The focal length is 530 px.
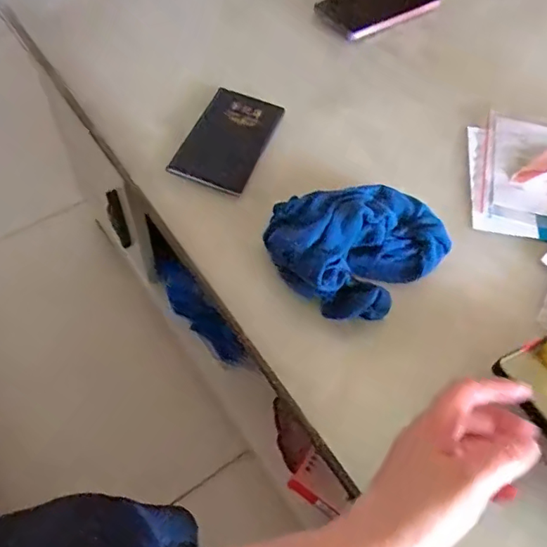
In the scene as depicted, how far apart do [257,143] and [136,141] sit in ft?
0.416

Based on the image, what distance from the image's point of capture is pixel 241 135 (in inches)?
21.81

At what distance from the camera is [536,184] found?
0.550 meters

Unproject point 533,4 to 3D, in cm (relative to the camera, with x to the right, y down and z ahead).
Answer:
(38.6, -40.0, 78.8)

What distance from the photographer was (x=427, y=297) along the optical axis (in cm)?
47.1

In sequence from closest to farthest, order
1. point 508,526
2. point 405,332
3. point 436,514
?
1. point 436,514
2. point 508,526
3. point 405,332

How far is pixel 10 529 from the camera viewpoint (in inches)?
12.74

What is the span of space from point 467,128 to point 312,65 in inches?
8.89

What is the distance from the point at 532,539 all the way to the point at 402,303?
201mm

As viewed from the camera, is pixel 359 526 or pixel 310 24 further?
pixel 310 24

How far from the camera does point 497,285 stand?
0.483m

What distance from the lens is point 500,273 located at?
1.603 feet

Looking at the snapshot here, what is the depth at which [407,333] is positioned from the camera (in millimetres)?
458

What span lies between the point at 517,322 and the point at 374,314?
133mm

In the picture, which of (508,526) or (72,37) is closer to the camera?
(508,526)

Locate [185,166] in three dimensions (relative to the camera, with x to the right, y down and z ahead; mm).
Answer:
(-88, -107, 530)

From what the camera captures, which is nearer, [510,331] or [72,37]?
[510,331]

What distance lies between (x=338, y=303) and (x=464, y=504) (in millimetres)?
209

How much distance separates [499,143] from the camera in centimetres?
57.9

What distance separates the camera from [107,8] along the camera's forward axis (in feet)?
2.324

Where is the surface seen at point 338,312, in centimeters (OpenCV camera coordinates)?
(5.5, 3.3, 44.6)

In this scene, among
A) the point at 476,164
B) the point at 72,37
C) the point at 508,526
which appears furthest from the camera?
the point at 72,37

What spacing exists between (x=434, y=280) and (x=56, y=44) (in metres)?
0.548
